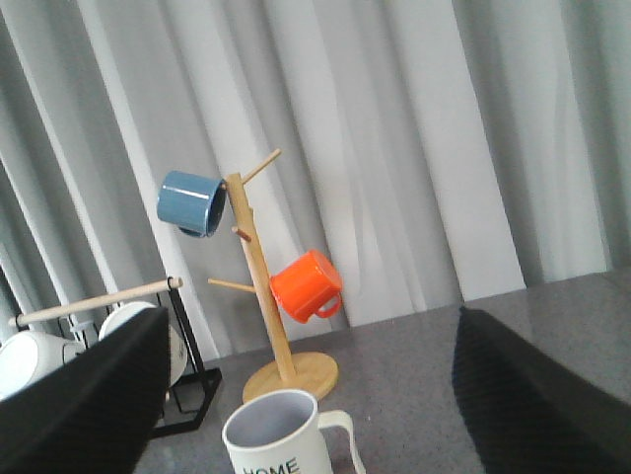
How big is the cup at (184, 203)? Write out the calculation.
Real span ≈ 8.0 cm
Opposite edges: (158, 198), (222, 211)
Apparent span = √((222 − 158)² + (211 − 198)²) = 65 px
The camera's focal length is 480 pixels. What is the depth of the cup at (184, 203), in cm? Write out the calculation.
Depth = focal length × real span ÷ apparent span = 480 × 8.0 ÷ 65 = 59.1 cm
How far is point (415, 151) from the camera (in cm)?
72.5
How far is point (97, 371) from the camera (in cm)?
8.2
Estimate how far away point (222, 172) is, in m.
0.75
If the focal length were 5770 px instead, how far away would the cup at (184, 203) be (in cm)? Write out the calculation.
Depth = focal length × real span ÷ apparent span = 5770 × 8.0 ÷ 65 = 710.2 cm
